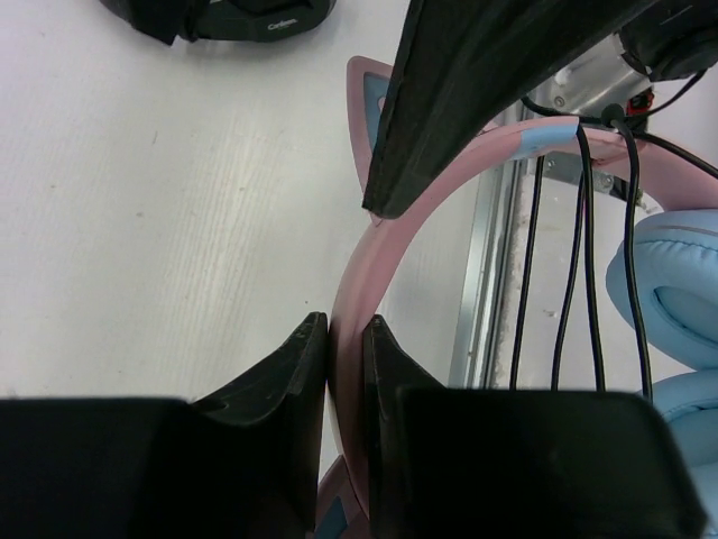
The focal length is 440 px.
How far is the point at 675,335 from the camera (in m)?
0.180

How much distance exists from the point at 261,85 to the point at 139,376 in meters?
0.249

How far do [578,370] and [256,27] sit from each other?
386 millimetres

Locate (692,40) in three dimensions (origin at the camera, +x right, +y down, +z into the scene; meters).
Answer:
(0.211, -0.149, 0.277)

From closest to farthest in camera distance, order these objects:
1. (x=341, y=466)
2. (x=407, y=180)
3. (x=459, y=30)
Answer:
(x=459, y=30)
(x=407, y=180)
(x=341, y=466)

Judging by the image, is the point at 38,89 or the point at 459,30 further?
the point at 38,89

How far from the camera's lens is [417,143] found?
0.072 meters

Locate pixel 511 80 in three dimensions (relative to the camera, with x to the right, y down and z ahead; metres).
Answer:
(0.025, -0.033, 0.073)

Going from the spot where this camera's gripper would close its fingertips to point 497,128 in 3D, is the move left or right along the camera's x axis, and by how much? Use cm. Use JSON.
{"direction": "right", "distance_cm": 5.2}

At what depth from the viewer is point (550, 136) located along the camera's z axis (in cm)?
15.1

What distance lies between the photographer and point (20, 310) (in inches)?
12.14

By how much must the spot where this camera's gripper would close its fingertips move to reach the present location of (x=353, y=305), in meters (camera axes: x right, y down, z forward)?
(0.004, -0.008, -0.022)

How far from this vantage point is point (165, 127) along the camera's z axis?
34.3cm

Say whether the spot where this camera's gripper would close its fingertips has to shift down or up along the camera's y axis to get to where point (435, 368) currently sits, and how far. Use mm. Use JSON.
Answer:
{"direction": "down", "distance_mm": 61}

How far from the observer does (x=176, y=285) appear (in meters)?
0.332

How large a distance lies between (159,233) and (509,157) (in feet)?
0.905

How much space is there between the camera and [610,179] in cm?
40.1

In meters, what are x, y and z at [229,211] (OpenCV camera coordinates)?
(-0.105, -0.050, 0.346)

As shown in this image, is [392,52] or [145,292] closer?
[145,292]

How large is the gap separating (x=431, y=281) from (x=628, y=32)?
9.18 inches

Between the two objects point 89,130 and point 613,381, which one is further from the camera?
point 613,381

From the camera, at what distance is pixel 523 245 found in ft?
1.268

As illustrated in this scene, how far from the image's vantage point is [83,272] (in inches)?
12.58

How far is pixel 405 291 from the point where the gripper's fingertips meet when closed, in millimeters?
221

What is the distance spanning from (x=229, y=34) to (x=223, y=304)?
0.207 m

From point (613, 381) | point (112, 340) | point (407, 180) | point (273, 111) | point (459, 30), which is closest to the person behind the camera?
point (459, 30)

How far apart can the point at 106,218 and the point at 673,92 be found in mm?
544
